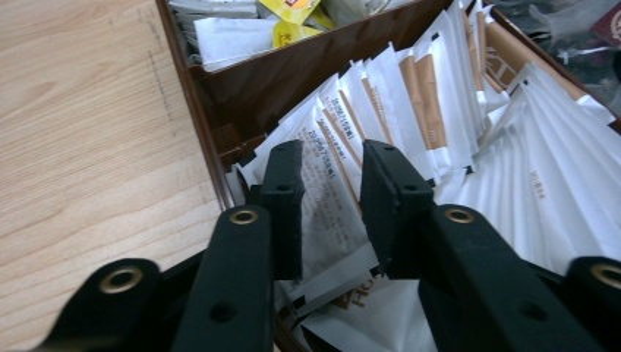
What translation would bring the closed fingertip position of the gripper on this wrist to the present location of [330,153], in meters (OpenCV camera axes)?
(-0.002, -0.011, 0.010)

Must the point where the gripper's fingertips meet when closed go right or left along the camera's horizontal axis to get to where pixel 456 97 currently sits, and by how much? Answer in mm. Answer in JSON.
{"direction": "right", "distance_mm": 43}

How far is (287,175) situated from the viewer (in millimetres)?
86

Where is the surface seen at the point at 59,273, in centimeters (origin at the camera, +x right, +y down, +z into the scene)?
(-11.6, 4.5, 14.6)

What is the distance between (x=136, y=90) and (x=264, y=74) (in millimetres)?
104

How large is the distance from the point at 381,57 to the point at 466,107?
4.4cm

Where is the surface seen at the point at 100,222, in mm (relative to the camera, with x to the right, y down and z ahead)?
(-104, 23, 156)

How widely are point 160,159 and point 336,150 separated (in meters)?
0.10

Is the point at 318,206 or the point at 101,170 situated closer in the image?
the point at 318,206

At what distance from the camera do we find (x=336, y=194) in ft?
0.35

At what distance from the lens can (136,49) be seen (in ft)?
0.69

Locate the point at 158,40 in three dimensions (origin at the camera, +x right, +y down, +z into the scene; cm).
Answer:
(-10.2, -9.2, 21.3)

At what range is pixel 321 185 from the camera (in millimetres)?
114

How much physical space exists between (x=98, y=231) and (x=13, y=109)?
11.0 cm

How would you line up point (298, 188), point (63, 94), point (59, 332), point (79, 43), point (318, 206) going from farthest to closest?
point (79, 43) → point (63, 94) → point (318, 206) → point (298, 188) → point (59, 332)

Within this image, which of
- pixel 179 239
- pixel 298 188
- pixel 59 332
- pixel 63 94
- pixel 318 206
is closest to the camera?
pixel 59 332

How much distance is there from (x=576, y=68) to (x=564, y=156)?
0.04 metres

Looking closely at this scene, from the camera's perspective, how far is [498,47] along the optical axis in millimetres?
121

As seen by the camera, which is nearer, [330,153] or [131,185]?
[330,153]

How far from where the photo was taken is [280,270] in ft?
0.27

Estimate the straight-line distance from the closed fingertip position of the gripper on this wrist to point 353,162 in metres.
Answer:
0.01

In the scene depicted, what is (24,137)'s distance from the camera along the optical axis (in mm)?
183

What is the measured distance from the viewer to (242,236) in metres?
0.07

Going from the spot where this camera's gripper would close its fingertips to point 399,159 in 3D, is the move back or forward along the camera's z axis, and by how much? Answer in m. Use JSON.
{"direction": "back", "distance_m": 0.022}

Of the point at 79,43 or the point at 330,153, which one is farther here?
the point at 79,43

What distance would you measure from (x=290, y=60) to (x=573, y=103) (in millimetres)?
105

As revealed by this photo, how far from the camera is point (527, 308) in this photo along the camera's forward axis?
0.05 metres
